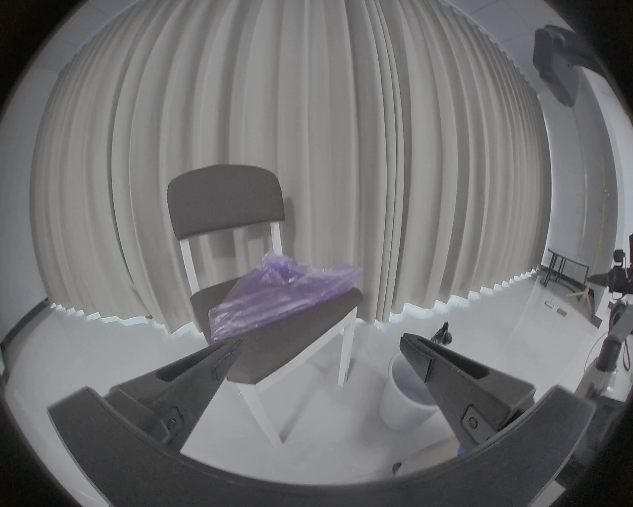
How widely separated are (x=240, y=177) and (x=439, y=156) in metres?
0.989

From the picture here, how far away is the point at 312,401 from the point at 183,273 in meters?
0.803

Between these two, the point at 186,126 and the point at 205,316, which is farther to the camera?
the point at 186,126

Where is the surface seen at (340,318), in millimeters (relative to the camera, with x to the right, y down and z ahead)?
(58, 146, 373)

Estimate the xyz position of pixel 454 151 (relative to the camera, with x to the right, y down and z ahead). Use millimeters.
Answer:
(749, -558, 671)

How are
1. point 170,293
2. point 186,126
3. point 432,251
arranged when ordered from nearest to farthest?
point 186,126 → point 170,293 → point 432,251

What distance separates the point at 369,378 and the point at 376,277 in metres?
0.469

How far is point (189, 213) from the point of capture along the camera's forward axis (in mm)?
406

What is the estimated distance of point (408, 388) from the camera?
1.624 ft

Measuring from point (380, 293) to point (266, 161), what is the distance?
852mm

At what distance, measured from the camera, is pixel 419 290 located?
0.995m

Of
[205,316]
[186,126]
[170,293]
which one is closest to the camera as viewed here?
[205,316]

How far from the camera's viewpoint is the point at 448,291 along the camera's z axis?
3.209ft

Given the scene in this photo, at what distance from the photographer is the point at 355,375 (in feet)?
1.969

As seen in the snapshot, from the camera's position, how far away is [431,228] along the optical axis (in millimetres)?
868

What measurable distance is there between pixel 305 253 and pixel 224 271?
1.290ft

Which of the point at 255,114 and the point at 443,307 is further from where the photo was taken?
the point at 443,307

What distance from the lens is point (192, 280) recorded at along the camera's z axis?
0.457 m

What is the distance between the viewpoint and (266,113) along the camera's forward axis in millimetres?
594

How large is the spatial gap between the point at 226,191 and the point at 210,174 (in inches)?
2.84

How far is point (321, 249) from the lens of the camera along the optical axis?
2.659 ft

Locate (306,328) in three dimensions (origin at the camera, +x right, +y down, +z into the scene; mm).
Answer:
(-17, 134, 293)
